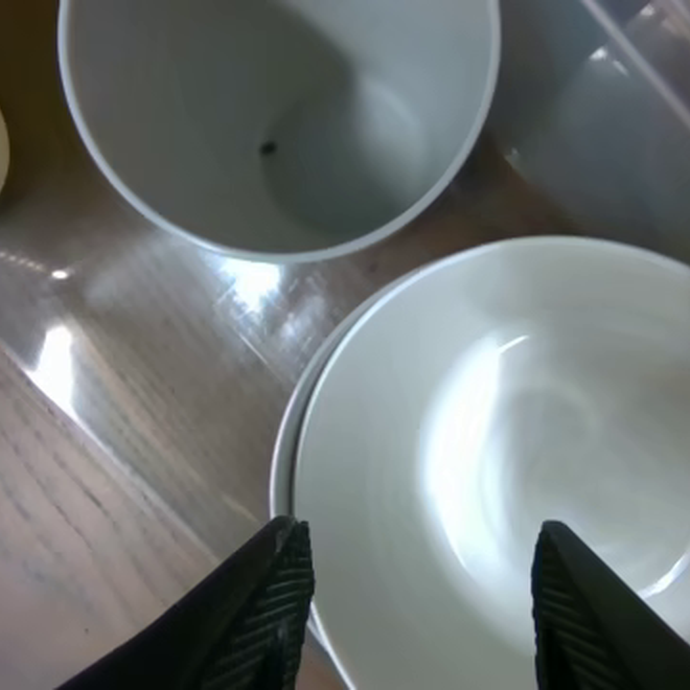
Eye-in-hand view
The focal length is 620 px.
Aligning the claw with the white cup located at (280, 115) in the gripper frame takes 42 mm left and 55 mm up.
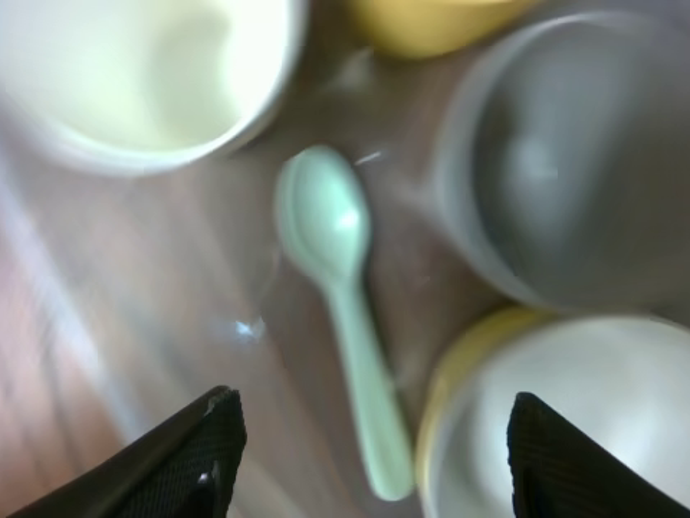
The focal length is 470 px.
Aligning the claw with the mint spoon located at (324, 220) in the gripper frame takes 20 mm left and 2 mm up.
